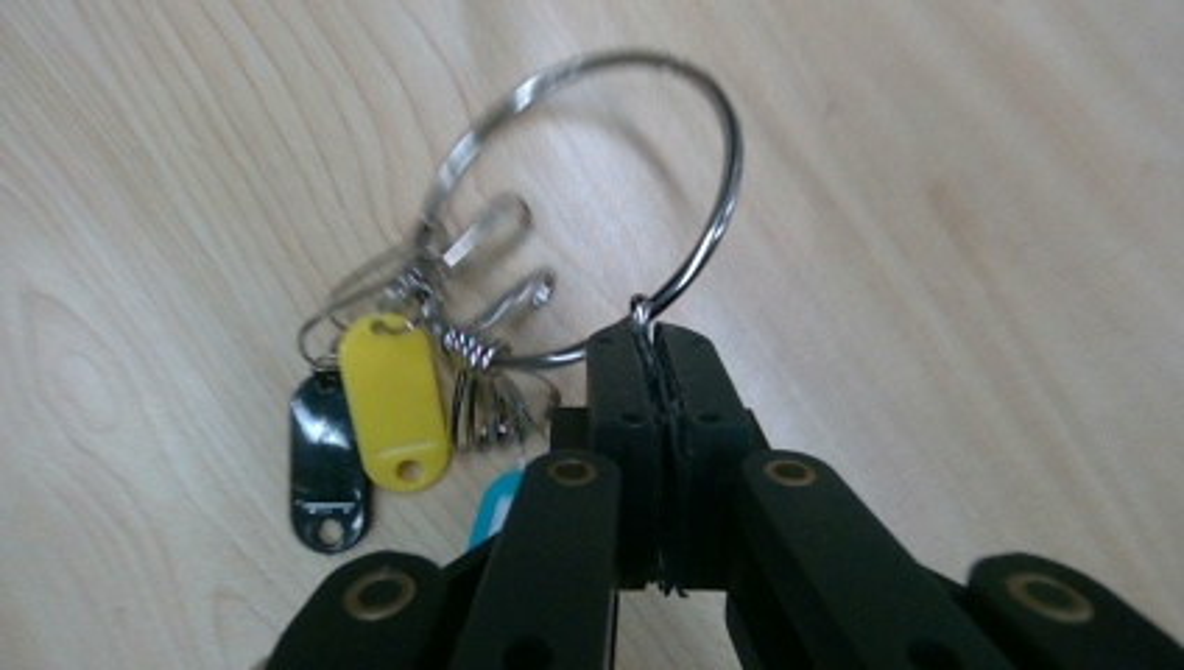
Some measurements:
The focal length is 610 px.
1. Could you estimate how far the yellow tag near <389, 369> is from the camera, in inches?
5.8
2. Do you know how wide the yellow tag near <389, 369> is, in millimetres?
21
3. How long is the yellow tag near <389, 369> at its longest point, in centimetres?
4.3
